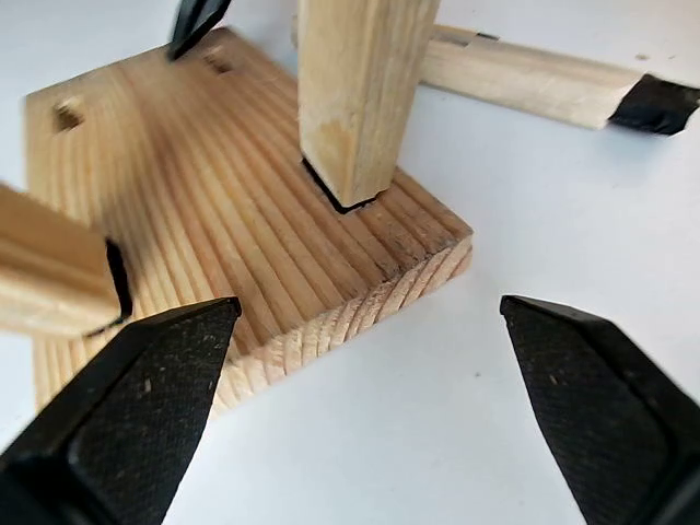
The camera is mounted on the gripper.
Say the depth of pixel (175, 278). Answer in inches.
4.8 in.
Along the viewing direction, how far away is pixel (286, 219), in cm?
13.1 cm.
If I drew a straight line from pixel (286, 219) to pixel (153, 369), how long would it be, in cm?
8.1 cm.
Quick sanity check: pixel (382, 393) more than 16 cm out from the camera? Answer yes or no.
No.
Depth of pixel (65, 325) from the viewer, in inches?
4.3 in.
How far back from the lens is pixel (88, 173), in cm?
15.8 cm.
